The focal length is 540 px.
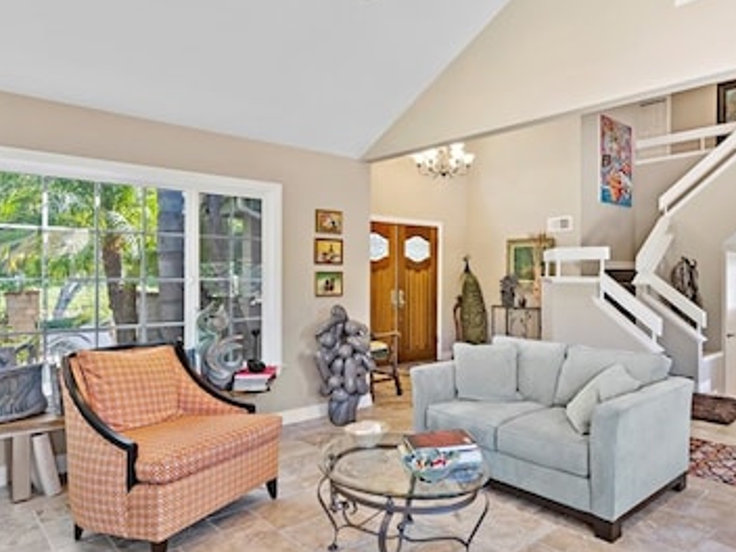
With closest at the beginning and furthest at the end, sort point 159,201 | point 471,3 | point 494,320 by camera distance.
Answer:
point 471,3
point 159,201
point 494,320

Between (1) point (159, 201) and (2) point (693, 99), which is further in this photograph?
(2) point (693, 99)

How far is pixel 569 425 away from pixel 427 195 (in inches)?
224

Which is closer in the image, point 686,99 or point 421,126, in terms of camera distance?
point 421,126

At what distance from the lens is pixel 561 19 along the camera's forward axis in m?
3.56

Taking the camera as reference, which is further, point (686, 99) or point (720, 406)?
point (686, 99)

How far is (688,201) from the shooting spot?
6315mm

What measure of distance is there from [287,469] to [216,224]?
82.8 inches

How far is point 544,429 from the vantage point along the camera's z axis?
297cm

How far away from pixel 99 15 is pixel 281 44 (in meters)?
1.05

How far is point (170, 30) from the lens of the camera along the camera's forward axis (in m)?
3.75

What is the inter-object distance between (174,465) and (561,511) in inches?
79.3

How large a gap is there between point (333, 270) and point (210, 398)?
2.02m

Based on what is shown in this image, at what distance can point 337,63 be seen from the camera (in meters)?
4.28

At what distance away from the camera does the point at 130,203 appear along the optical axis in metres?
4.56

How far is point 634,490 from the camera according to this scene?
2.66m

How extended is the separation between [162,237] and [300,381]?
5.59ft

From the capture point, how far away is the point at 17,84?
397 cm

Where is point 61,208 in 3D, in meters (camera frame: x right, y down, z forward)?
(-2.05, -0.48, 4.33)

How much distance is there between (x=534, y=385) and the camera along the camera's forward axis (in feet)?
12.0

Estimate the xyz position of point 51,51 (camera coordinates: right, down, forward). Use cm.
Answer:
(-184, -137, 376)

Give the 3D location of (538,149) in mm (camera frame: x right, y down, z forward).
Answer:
(2577, -1891, 7658)

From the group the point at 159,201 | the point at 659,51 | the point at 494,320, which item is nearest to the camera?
the point at 659,51
